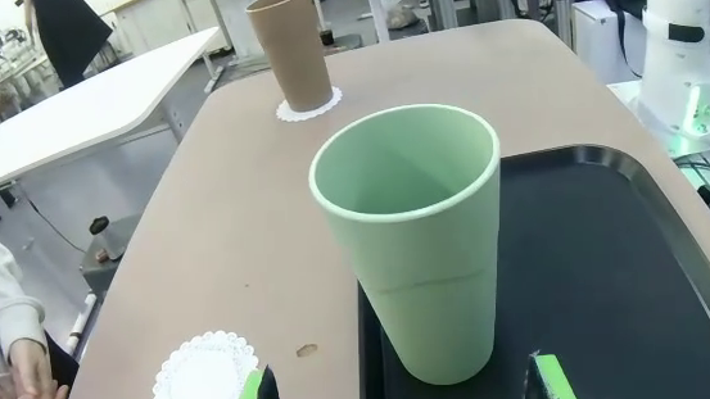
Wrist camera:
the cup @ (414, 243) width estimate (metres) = 0.07
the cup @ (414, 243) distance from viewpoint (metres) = 0.18
